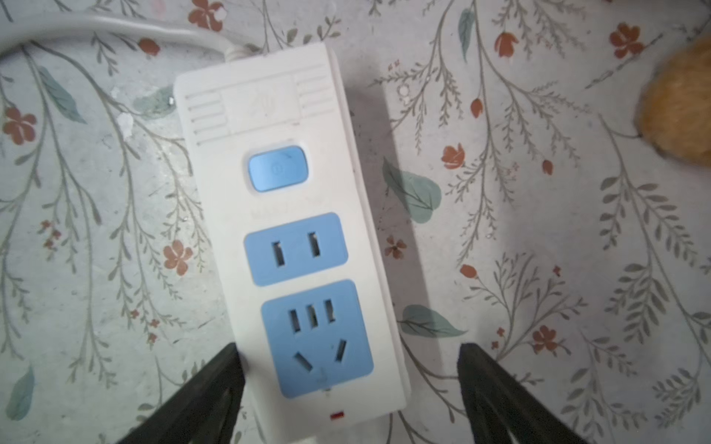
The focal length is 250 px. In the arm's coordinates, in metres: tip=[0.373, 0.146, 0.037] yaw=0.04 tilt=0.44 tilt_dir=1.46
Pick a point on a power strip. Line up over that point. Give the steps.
Power strip: pixel (265, 119)
Where the gripper would land: (354, 359)
Gap right in the image ≈ -0.032 m
Gap up in the image ≈ 0.082 m
Image right, in the arm's axes = (cos(yaw), sin(yaw)) = (cos(0.04), sin(0.04)) = (0.999, 0.040)
Image up, in the arm's axes = (-sin(yaw), cos(yaw)) = (-0.040, 0.999)
Move = gap right × image right + gap up × image up = -0.032 × (0.999, 0.040) + 0.082 × (-0.040, 0.999) = (-0.035, 0.081) m
New position = tip + move = (0.373, 0.146) + (-0.035, 0.081) = (0.338, 0.227) m
Length of the move = √((-0.035)² + 0.081²) = 0.088 m
Lined up to begin with (within 0.02 m)? 0.088 ≥ 0.02, so no
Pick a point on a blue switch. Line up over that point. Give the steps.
Blue switch: pixel (277, 168)
Where the gripper would land: (354, 359)
Gap right in the image ≈ -0.027 m
Gap up in the image ≈ 0.067 m
Image right, in the arm's axes = (cos(yaw), sin(yaw)) = (cos(0.04), sin(0.04)) = (0.999, 0.040)
Image up, in the arm's axes = (-sin(yaw), cos(yaw)) = (-0.040, 0.999)
Move = gap right × image right + gap up × image up = -0.027 × (0.999, 0.040) + 0.067 × (-0.040, 0.999) = (-0.030, 0.066) m
New position = tip + move = (0.373, 0.146) + (-0.030, 0.066) = (0.343, 0.212) m
Length of the move = √((-0.030)² + 0.066²) = 0.072 m
Lined up to begin with (within 0.02 m)? 0.072 ≥ 0.02, so no
